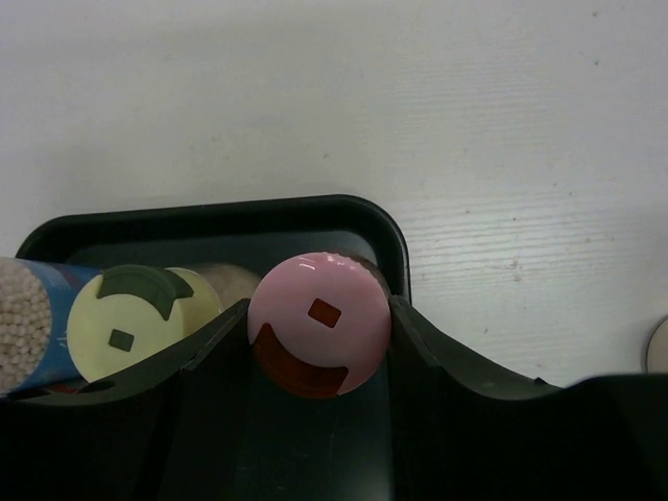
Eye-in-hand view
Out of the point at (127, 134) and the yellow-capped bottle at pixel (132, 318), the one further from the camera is the point at (127, 134).
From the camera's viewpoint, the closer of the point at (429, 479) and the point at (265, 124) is the point at (429, 479).
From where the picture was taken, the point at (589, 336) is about 23.2 cm away.
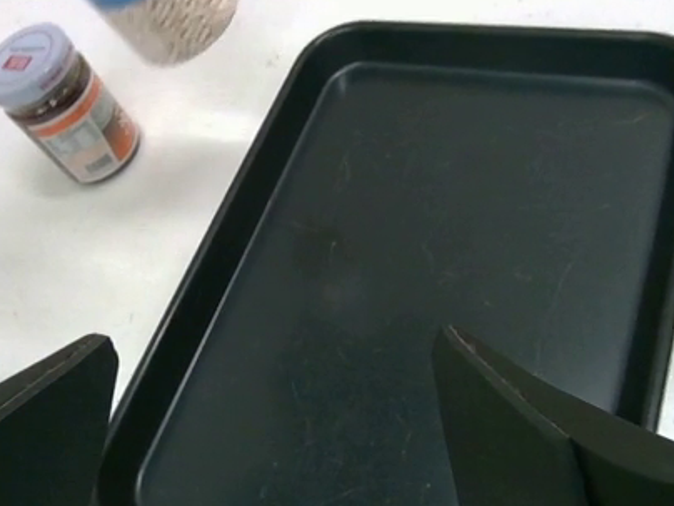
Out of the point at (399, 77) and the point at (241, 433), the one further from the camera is the point at (399, 77).
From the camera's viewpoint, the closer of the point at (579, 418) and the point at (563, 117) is the point at (579, 418).
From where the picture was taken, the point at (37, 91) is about 38.3 cm away.
